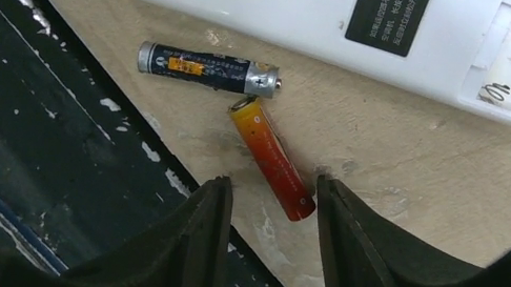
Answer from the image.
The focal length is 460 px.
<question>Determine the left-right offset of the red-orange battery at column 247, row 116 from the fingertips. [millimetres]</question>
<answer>8 millimetres to the left</answer>
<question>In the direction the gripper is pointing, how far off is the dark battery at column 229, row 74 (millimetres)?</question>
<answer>15 millimetres</answer>
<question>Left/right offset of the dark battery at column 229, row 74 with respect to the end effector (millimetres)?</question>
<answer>13 millimetres to the left</answer>
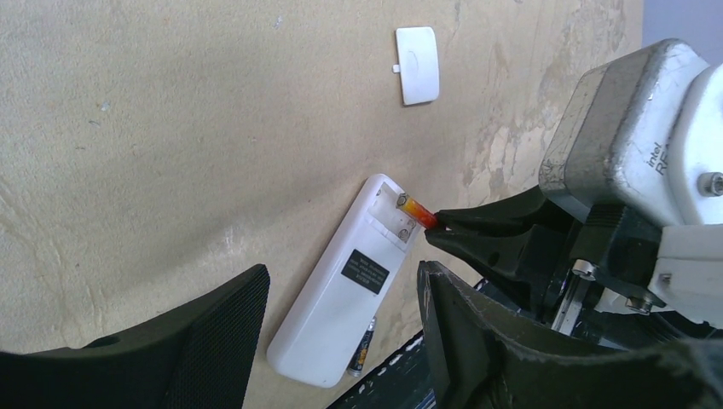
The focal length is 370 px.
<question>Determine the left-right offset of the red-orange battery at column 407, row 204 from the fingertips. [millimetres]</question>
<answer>34 millimetres to the right</answer>
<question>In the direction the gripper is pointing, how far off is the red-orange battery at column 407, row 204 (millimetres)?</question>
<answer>73 millimetres</answer>
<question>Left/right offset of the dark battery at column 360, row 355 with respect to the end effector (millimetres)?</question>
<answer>3 millimetres to the right</answer>
